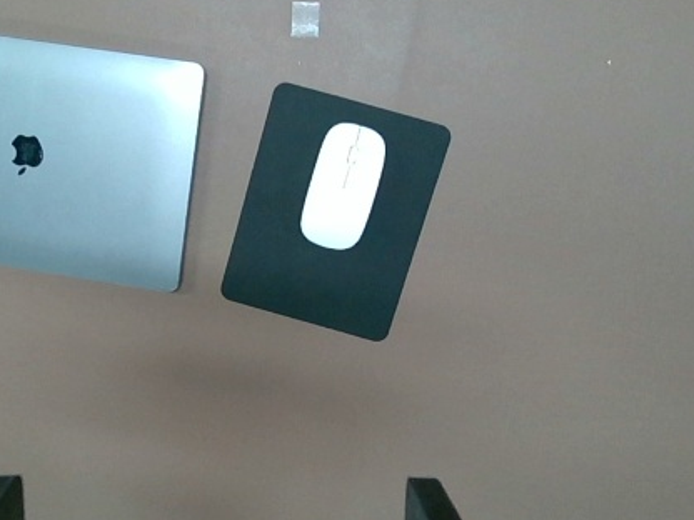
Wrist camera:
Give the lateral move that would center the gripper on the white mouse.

right by 0.090 m

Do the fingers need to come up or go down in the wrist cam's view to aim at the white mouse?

up

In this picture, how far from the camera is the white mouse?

0.582 m

